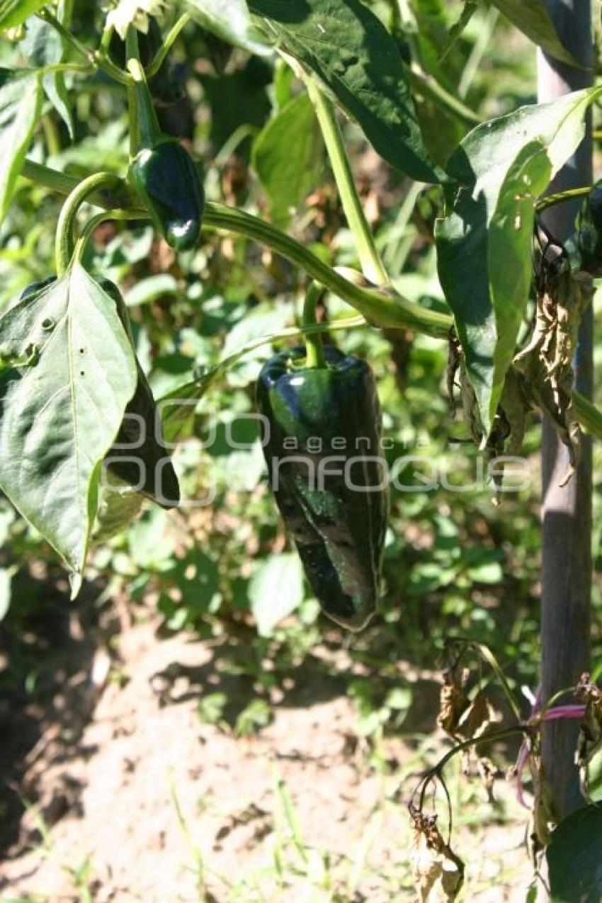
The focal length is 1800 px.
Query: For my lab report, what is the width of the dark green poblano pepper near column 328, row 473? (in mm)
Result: 47
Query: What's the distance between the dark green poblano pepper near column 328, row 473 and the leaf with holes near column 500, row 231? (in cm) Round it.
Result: 21
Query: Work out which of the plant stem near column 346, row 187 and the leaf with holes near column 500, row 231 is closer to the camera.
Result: leaf with holes
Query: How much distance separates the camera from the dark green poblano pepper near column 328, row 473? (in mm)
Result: 754
